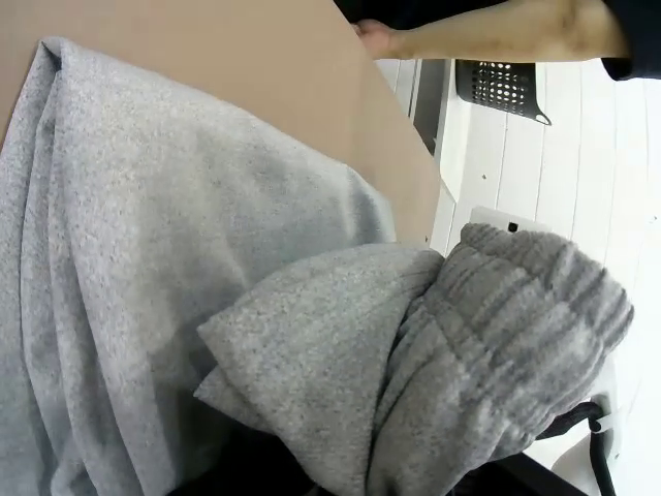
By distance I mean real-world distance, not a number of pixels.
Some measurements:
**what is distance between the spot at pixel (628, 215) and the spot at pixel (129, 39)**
approximately 1919mm

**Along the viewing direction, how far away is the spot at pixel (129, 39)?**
approximately 97mm

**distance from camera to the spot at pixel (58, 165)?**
approximately 84mm

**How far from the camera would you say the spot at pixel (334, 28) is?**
approximately 219mm

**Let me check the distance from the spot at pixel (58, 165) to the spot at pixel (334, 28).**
approximately 201mm

